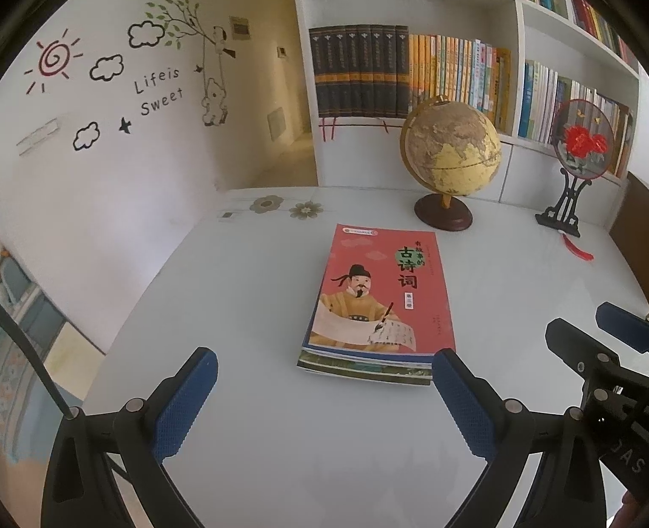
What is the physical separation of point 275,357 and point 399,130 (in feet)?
1.748

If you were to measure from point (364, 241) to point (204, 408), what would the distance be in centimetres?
33.8

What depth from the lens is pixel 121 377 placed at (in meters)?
0.308

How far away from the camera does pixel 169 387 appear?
0.074 meters

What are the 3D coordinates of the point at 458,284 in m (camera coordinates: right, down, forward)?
(0.225, 0.033, 0.397)

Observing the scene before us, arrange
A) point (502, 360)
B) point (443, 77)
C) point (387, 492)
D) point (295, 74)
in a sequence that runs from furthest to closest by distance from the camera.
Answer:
point (295, 74)
point (443, 77)
point (502, 360)
point (387, 492)

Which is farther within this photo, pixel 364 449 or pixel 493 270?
pixel 493 270

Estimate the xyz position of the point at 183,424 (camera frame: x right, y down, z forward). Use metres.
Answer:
(-0.050, 0.057, 0.071)

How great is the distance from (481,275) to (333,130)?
1.466 feet

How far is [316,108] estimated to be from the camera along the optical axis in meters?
0.544

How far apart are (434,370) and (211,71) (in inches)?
90.64

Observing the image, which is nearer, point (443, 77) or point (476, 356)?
point (476, 356)

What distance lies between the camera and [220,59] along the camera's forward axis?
1.551 m

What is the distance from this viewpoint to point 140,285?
1270mm

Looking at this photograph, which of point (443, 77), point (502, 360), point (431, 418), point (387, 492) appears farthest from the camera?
point (443, 77)

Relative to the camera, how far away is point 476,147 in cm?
35.1

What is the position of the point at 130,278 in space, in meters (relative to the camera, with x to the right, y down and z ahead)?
(-1.097, 0.071, 1.180)

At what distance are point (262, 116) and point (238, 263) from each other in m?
2.560

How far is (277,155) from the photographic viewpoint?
294.7 centimetres

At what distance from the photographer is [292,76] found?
300.3cm

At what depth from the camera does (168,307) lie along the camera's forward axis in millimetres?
416

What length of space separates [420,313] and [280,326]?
0.197 metres

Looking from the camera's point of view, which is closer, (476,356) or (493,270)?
(476,356)
